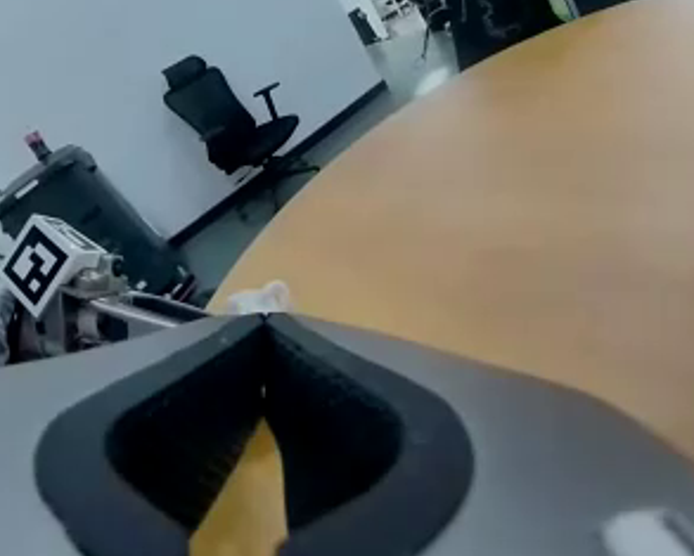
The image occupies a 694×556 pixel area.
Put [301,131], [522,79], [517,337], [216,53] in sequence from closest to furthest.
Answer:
[517,337] → [522,79] → [216,53] → [301,131]

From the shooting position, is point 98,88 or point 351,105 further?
point 351,105

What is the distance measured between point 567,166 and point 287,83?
95.63 inches

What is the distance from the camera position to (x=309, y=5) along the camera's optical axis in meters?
2.131

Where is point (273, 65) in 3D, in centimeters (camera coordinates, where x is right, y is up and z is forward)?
(-48.4, 146.1, 215.0)

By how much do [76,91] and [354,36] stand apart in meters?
2.137

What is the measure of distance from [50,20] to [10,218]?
124.9cm

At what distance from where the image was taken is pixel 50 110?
144.3 centimetres

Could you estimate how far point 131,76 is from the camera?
164.2 centimetres

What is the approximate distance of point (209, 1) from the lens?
172.0 centimetres

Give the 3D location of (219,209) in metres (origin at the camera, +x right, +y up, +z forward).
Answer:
(-0.852, 0.430, 2.289)

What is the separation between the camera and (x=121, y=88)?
1637 mm

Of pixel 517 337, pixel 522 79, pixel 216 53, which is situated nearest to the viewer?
pixel 517 337

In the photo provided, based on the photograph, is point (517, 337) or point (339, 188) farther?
point (339, 188)

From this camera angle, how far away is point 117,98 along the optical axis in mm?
1644

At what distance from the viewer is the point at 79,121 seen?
1.567m

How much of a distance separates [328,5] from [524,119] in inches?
105.20

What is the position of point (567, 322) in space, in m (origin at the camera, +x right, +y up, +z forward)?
(0.126, -0.032, 0.208)

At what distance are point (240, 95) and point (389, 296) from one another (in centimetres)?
228.8

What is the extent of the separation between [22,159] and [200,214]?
116.3 centimetres

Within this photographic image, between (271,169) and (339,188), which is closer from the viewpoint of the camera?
(339,188)

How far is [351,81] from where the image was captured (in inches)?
100.89

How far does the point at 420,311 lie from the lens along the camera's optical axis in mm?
268
